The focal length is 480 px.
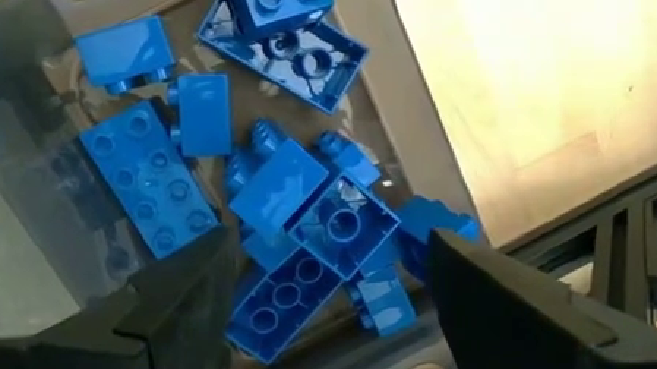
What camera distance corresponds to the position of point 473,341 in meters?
0.089

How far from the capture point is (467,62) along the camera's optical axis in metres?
0.229

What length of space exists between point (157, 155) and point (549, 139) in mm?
192

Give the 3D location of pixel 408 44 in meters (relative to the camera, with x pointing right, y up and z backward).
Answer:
(0.037, 0.065, -0.221)

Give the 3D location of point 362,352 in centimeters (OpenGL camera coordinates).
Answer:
(1.4, -7.4, -21.6)

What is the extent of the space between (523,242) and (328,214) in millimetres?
138

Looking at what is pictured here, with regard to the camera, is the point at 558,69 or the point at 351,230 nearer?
the point at 351,230

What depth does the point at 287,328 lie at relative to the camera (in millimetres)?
220

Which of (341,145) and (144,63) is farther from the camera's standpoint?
(341,145)

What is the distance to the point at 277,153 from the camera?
0.155 metres

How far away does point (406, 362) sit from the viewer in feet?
0.657

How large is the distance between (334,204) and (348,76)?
0.183ft

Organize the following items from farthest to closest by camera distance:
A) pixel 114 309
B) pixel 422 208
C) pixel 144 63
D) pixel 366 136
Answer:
pixel 366 136
pixel 422 208
pixel 144 63
pixel 114 309

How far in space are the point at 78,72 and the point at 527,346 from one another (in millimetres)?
191

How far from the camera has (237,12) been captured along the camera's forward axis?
0.557ft

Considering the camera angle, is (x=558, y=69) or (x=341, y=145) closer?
(x=341, y=145)

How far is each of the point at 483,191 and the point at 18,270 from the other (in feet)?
3.109

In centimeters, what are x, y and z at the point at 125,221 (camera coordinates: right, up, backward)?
(-8.7, -1.6, -19.7)

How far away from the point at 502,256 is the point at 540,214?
0.612 feet

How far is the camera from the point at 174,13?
194mm

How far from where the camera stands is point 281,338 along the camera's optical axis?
22.0 centimetres

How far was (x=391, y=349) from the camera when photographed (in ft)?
0.691

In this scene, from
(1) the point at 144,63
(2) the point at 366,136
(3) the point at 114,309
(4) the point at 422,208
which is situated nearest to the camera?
(3) the point at 114,309
